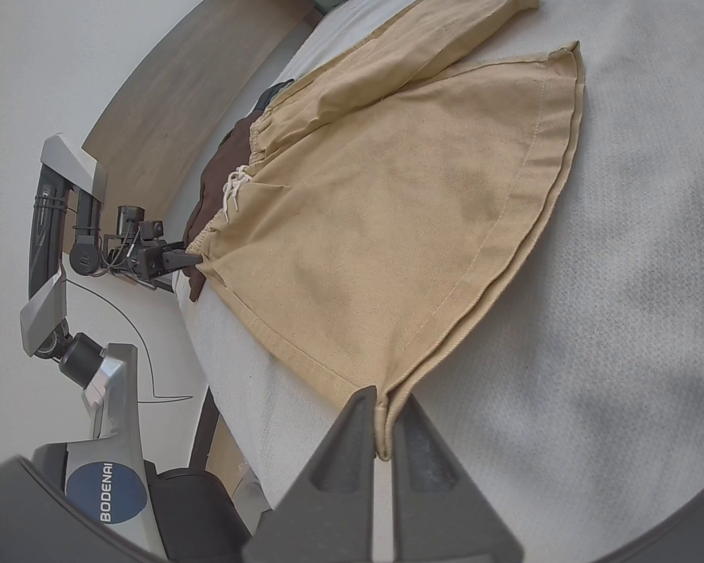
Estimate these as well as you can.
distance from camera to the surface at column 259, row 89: 35.4 in
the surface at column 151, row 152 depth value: 29.0 in
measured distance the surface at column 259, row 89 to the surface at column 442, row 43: 41.3 in
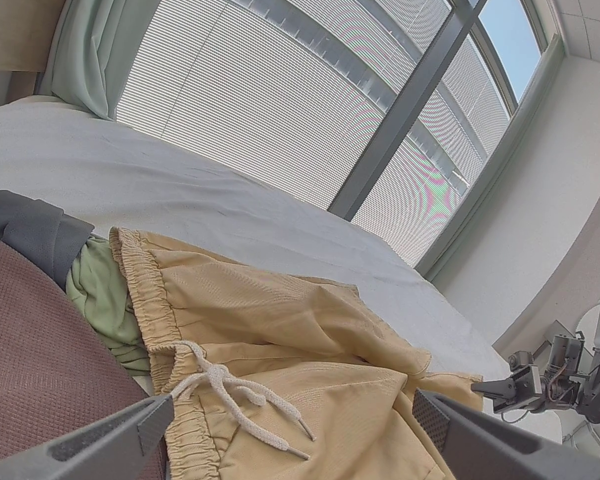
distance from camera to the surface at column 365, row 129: 55.8 in
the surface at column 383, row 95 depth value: 53.2 in
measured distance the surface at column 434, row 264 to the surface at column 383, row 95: 53.8 in
